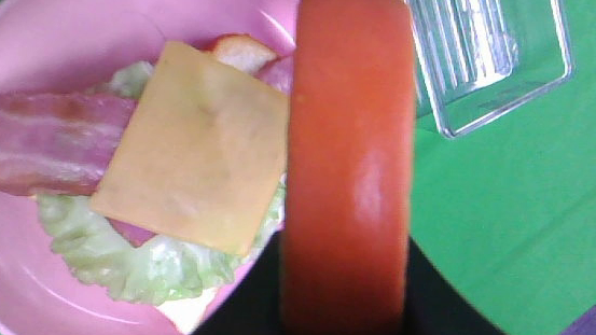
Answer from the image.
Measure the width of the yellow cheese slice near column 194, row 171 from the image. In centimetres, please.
~7.8 cm
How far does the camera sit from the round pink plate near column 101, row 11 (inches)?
~10.0 in
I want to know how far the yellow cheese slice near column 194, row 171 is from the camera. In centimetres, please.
~25.1 cm
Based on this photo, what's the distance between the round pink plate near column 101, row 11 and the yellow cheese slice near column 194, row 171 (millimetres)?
~88 mm
